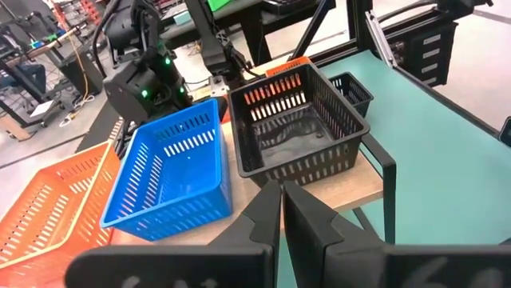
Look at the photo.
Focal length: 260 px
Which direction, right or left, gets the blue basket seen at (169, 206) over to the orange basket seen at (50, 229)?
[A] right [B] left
B
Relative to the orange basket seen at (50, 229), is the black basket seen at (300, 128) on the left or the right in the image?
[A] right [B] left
A
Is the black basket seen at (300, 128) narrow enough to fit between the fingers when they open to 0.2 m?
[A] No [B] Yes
B
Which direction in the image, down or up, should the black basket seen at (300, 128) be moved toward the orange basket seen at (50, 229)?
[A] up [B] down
B
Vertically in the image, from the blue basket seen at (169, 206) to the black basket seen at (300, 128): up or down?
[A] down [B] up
B
